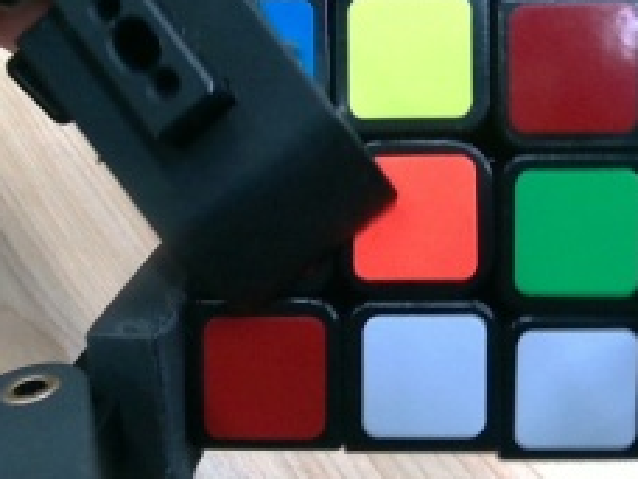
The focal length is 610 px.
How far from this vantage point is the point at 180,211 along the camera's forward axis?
0.070 meters

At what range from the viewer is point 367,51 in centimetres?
7.3

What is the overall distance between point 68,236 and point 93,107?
16.2 centimetres

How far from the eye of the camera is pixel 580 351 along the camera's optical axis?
7.3 cm

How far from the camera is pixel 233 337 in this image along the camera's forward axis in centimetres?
7.5

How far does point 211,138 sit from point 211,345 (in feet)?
0.082

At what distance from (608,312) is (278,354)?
1.63 inches

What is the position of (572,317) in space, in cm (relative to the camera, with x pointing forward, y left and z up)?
(7.3, -3.1, -1.0)

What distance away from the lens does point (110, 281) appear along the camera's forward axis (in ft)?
0.686

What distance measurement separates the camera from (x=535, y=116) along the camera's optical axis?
0.232 ft

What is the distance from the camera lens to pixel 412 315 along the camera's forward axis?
0.073m

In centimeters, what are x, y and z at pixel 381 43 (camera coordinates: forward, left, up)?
(7.3, -0.8, 2.4)

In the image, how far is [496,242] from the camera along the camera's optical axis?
73 millimetres

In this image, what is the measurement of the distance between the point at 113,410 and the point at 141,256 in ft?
0.534

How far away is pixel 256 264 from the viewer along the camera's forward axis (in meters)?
0.073

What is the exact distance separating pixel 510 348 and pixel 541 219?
1.6 centimetres

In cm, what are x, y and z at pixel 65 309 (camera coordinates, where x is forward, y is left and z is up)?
(19.3, 7.8, -2.2)
